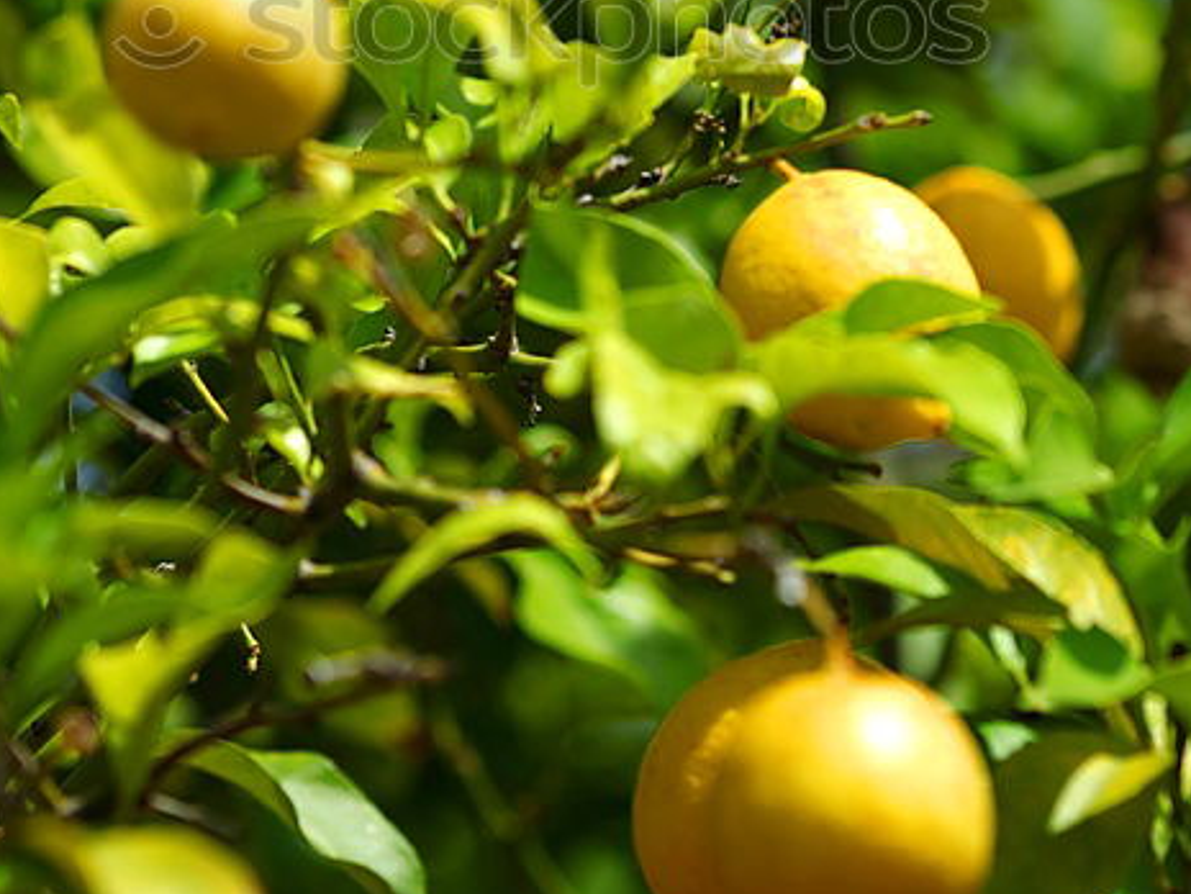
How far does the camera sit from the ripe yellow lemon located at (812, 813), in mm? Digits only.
721
